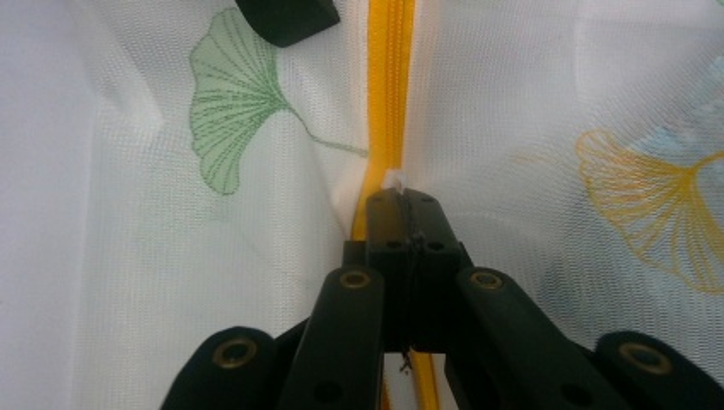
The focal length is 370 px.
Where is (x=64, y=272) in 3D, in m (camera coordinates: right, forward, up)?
(-0.087, 0.107, -0.020)

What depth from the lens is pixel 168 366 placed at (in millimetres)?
110

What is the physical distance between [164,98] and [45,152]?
1.52 inches

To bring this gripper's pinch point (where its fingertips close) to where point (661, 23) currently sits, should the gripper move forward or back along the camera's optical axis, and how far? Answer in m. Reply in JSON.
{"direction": "forward", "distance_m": 0.030}

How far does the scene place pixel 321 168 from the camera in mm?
101

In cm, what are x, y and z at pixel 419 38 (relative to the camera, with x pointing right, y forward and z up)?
(1.6, 10.5, 4.7)

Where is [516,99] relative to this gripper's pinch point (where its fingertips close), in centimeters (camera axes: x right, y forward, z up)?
(4.2, 1.0, 4.1)

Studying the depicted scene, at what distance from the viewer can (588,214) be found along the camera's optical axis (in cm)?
12.7

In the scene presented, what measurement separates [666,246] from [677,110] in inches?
2.02

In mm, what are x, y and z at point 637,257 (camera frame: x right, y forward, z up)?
(93, 123, -18)

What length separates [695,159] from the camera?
5.08 inches

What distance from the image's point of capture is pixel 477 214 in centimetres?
10.8

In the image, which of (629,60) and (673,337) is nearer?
(673,337)

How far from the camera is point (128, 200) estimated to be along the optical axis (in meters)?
0.12

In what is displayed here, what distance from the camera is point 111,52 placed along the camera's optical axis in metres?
0.12

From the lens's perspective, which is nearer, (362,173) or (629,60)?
(362,173)

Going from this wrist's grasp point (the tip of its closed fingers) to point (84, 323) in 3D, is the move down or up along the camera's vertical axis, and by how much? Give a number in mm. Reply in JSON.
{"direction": "down", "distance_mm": 28}

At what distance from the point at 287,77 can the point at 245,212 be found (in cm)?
4.6

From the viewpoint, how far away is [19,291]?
105mm

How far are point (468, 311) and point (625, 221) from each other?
0.313ft

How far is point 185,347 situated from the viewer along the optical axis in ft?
0.37

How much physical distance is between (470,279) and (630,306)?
68 mm

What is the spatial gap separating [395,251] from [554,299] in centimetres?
6.7

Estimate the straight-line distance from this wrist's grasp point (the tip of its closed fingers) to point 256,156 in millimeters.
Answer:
49
